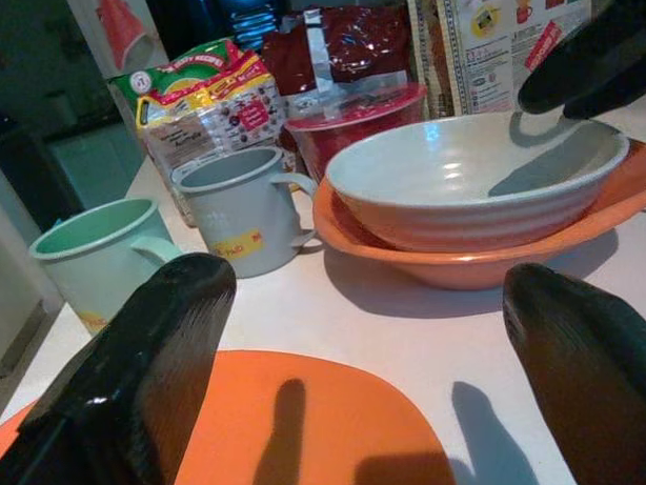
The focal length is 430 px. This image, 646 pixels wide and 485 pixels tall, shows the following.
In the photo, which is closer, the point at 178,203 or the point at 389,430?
the point at 389,430

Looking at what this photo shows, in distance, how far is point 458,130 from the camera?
11.87 inches

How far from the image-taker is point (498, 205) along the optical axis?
17.2 cm

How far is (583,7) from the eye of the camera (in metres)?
0.37

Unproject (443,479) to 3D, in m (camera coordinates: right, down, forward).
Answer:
(0.040, 0.079, 0.141)

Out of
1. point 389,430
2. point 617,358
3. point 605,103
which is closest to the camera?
point 617,358

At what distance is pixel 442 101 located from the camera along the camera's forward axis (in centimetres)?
40.9

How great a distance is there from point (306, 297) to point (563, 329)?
0.711 ft

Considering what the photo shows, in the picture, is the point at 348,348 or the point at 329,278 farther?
the point at 329,278

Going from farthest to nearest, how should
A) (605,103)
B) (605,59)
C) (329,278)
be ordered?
1. (329,278)
2. (605,103)
3. (605,59)

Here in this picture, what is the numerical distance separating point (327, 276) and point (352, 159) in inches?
3.23

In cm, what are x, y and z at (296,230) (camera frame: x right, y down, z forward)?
(-2.0, -0.9, 32.7)

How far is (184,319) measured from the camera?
0.07 m

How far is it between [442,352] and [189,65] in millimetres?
431

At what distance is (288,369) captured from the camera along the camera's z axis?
0.684 ft

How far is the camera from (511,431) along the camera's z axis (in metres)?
0.17

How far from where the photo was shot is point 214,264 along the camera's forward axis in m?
0.09

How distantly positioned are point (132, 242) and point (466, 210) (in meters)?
0.20

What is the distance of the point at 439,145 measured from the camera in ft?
1.00

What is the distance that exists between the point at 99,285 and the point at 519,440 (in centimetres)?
24.0

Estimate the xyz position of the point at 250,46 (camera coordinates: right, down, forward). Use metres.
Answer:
(-0.088, -0.240, 0.523)

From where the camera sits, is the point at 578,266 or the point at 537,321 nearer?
the point at 537,321

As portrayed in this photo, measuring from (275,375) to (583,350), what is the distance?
161mm
